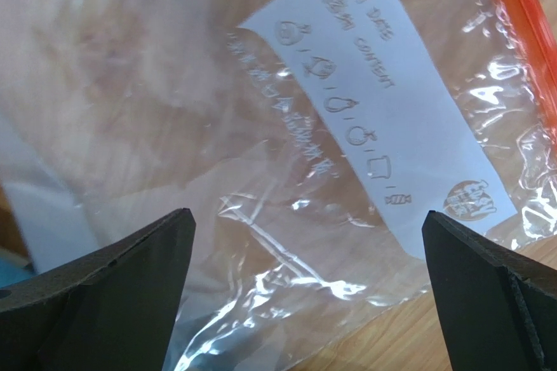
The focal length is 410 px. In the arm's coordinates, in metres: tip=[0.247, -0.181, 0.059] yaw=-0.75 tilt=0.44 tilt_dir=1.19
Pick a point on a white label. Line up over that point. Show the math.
White label: pixel (337, 28)
Spot straight below the gripper: (328, 161)
Error right in the image ≈ 0.003 m
Error up in the image ≈ 0.060 m
Image right, in the arm's axes = (cos(yaw), sin(yaw)) = (cos(-0.75), sin(-0.75)) = (0.732, -0.682)
Image up, in the arm's axes = (-sin(yaw), cos(yaw)) = (0.682, 0.732)
Move = error right * image right + error up * image up = 0.003 * (0.732, -0.682) + 0.060 * (0.682, 0.732) = (0.043, 0.042) m
Goal = tip + move = (0.247, -0.181) + (0.043, 0.042) = (0.290, -0.139) m
Length of the move = sqrt(0.043^2 + 0.042^2) = 0.060 m
Lined up before the move (within 0.02 m)? 0.060 >= 0.02, so no
